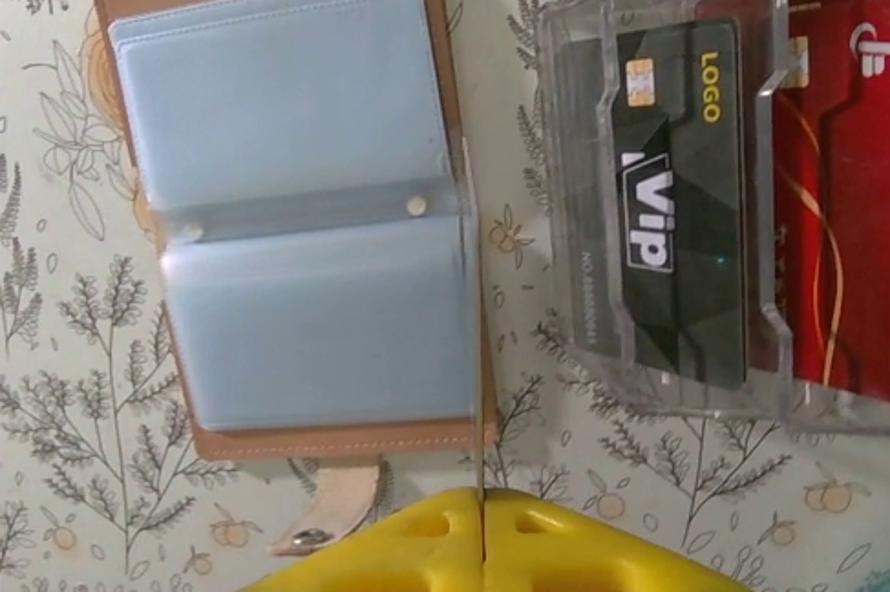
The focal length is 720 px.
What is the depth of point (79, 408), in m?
0.25
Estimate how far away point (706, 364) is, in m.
0.18
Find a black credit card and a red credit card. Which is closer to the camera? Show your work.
Black credit card: pixel (677, 165), depth ≈ 17.1 cm
Red credit card: pixel (852, 114), depth ≈ 14.9 cm
Comparison: 14.9 < 17.1
Closer to the camera: red credit card
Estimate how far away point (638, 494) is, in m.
0.23
